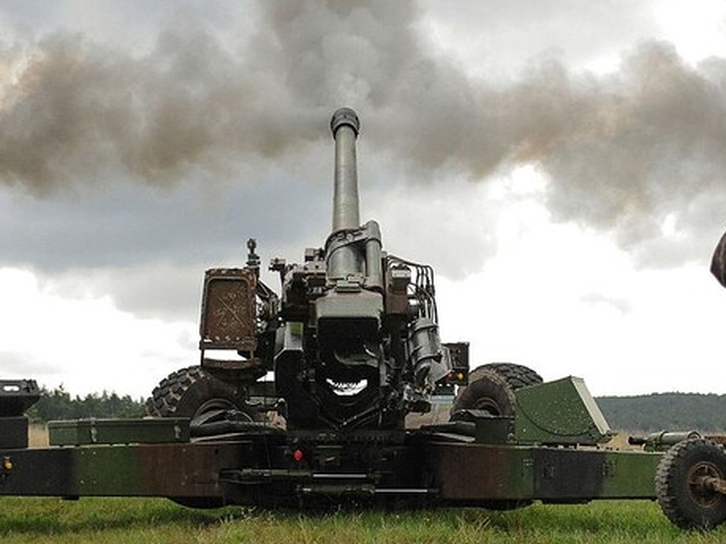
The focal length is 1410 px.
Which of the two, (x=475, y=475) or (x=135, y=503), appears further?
(x=135, y=503)

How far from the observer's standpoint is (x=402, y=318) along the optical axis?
371 inches

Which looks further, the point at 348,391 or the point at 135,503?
the point at 135,503

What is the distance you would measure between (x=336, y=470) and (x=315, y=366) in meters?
0.86

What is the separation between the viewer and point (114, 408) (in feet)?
182

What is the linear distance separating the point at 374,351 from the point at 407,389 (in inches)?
31.0

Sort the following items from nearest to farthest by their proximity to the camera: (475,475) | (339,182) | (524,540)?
(524,540) < (475,475) < (339,182)

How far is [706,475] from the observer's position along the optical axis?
346 inches

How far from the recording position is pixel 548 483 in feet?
31.7

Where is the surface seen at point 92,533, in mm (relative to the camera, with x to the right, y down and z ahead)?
(-1741, 1685, 9041)

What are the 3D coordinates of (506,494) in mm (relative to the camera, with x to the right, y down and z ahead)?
(994, 1535, 9737)

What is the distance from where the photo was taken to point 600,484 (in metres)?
9.58

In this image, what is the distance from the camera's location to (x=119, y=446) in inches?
385

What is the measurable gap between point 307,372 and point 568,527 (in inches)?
81.2

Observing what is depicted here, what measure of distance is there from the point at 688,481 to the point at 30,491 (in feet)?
14.2

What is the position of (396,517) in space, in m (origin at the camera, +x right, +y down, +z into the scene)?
(0.22, 1.63, 9.33)

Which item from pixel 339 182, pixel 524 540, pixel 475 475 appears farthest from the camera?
pixel 339 182

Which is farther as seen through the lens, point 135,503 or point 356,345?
point 135,503

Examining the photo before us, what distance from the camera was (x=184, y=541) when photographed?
812 centimetres

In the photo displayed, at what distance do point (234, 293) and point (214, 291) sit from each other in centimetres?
15

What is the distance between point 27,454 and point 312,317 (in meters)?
2.16

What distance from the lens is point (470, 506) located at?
10.6 m

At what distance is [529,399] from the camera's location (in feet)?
38.1
